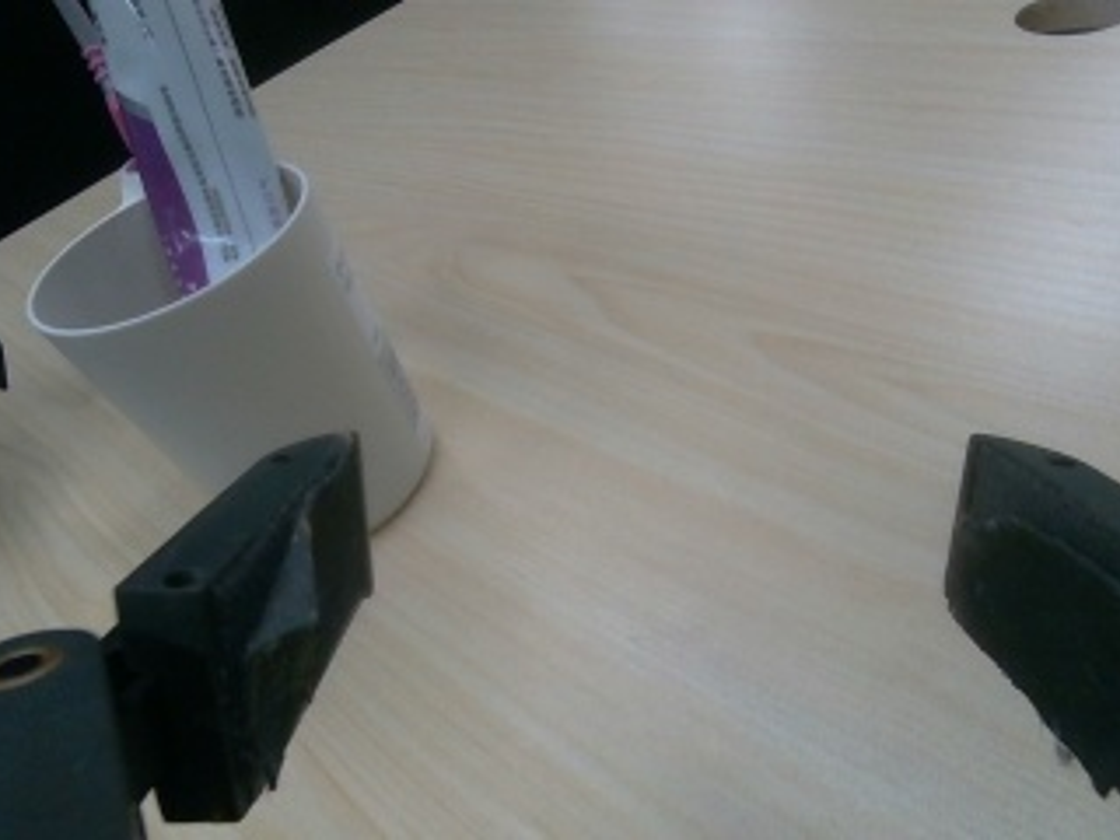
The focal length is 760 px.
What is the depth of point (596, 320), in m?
0.283
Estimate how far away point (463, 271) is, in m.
0.328
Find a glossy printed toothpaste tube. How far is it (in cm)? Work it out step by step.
Location: (194, 131)
Opposite edges: (134, 149), (253, 109)
Apparent size = sqrt((253 - 134)^2 + (149 - 109)^2) = 126 px
Real size: about 3.4 cm
Depth = focal length * real size / apparent size = 760 * 3.4 / 126 = 20.5 cm
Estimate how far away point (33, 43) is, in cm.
57.0
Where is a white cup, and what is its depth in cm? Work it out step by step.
Location: (246, 365)
Opposite edges: (135, 422), (364, 308)
Apparent size = sqrt((364 - 135)^2 + (422 - 308)^2) = 256 px
Real size: about 6.4 cm
Depth = focal length * real size / apparent size = 760 * 6.4 / 256 = 19.0 cm
